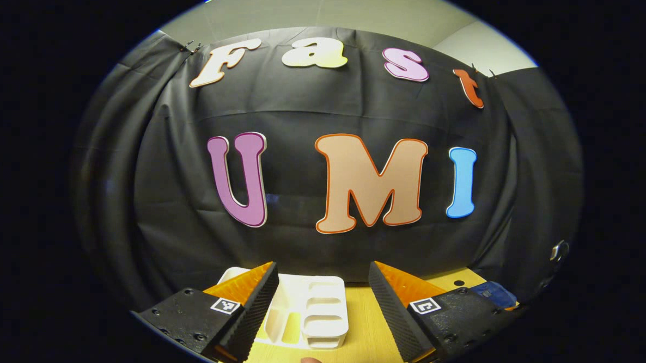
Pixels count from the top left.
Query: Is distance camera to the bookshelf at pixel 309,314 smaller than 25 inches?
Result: Yes.
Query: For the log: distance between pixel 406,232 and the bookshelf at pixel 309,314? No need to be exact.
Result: 15 inches.
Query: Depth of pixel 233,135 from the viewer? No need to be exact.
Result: 17 inches.
